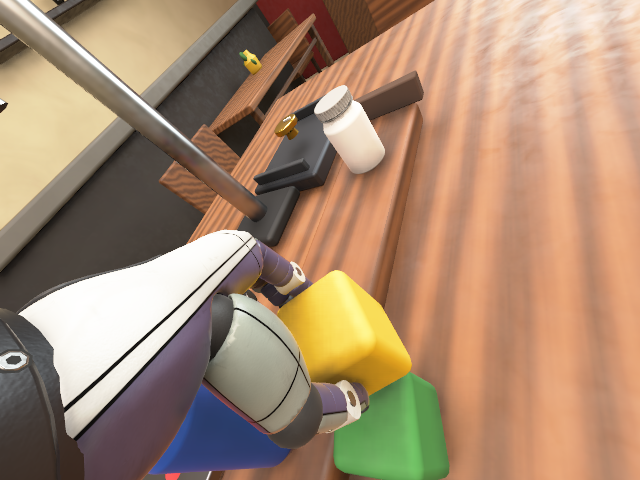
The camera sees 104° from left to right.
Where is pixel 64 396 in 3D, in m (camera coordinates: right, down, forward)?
(-0.041, 0.025, 0.041)

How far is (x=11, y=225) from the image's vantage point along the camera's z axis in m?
1.186

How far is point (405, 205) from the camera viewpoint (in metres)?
0.348

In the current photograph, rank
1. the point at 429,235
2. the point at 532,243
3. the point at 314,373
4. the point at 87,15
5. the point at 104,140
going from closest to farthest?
the point at 314,373
the point at 532,243
the point at 429,235
the point at 104,140
the point at 87,15

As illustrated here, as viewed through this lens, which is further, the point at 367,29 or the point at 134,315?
the point at 367,29

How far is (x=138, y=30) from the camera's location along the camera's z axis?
8.272 feet

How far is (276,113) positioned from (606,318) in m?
1.066

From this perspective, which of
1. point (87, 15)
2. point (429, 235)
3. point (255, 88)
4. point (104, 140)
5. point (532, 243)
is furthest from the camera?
point (87, 15)

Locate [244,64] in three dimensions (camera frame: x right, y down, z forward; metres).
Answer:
(-0.630, -1.465, 2.097)

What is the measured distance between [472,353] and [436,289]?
6.7 cm

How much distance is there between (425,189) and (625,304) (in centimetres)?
21.7

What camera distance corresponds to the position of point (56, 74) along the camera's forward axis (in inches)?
81.17

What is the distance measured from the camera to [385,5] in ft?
4.301

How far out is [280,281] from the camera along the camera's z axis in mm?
150

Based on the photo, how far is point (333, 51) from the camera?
352.3 cm

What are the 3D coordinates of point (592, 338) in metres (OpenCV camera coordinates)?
(0.198, 0.072, 0.183)

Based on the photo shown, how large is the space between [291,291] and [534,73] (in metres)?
0.450

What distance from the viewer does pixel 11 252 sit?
1.182m

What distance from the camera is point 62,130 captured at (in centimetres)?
207.2

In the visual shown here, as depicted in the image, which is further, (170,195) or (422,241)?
(170,195)

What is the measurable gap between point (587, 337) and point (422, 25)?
0.779 metres

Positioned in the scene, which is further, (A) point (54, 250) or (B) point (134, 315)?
(A) point (54, 250)

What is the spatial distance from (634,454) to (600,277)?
11.4 cm
